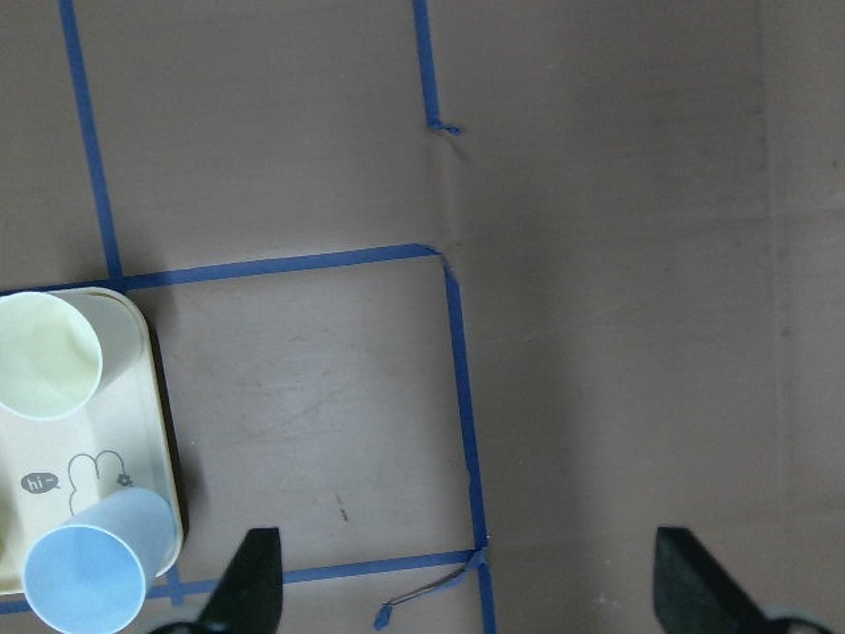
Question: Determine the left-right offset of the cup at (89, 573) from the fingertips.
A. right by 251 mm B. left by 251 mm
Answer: B. left by 251 mm

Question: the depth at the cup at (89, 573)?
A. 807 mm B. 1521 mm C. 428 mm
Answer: C. 428 mm

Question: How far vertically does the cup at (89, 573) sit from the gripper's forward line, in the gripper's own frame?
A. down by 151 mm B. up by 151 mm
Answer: A. down by 151 mm

